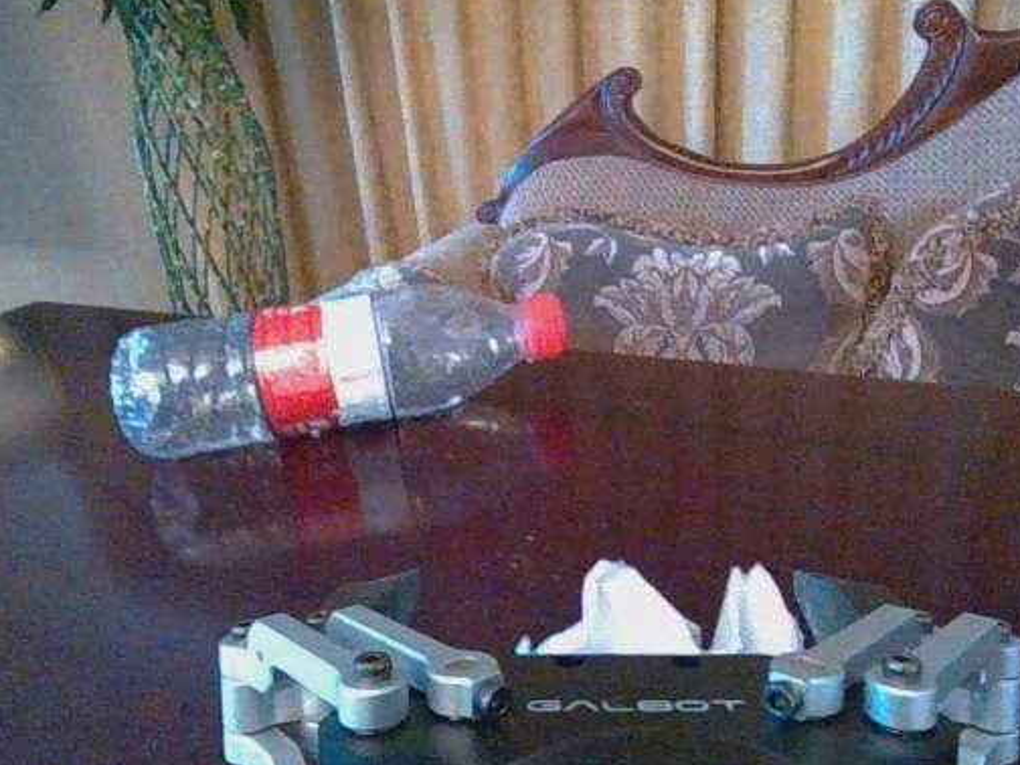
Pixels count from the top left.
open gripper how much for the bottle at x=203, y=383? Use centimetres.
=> That'd be about 5.8 cm.
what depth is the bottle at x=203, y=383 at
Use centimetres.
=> I'd say 34.9 cm.
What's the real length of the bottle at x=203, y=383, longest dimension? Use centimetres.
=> I'd say 20.8 cm.
